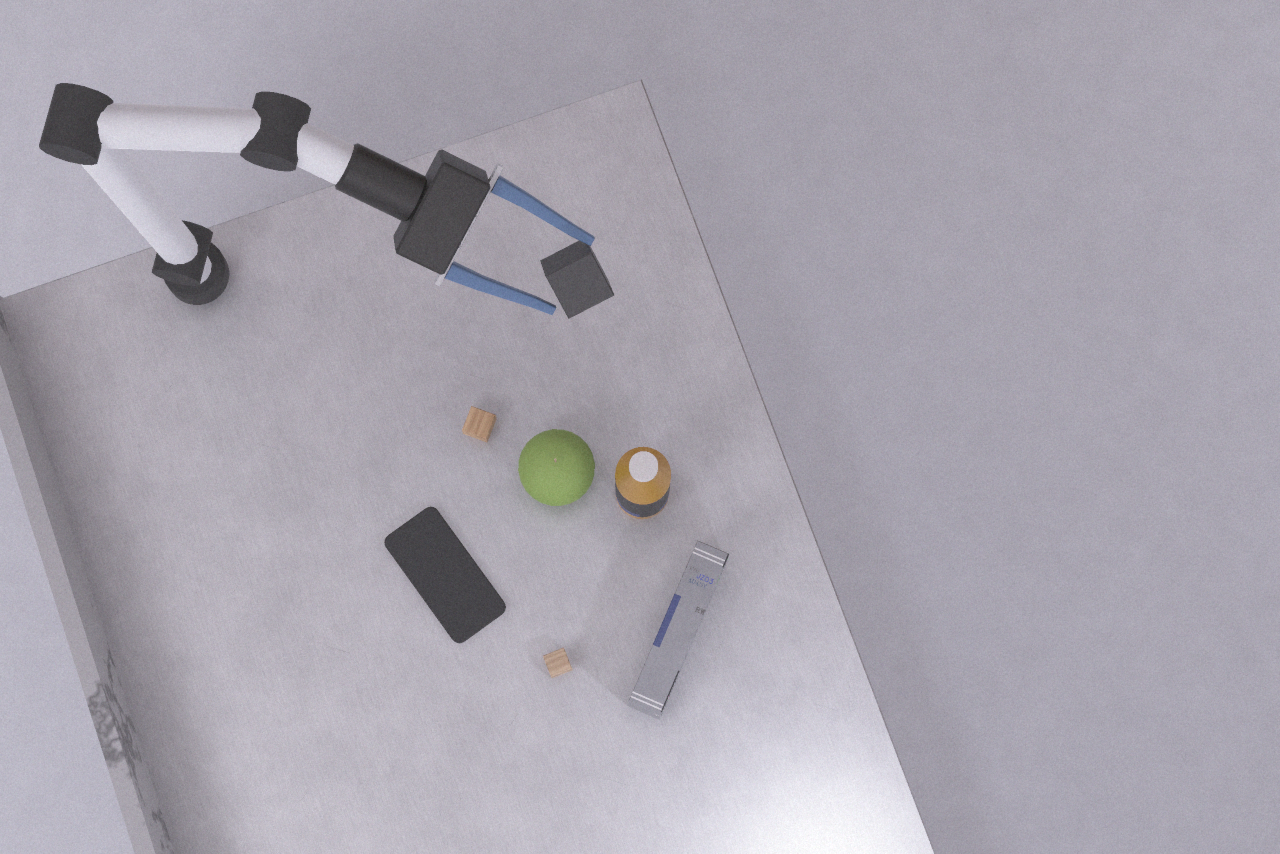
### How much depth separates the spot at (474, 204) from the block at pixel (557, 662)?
0.33 m.

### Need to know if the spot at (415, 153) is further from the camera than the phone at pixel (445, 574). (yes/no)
Yes.

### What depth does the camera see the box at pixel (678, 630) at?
2.45 m.

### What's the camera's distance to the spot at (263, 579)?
2.54 m.

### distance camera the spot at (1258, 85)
3.51 m.

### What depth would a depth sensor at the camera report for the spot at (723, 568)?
2.48 m.

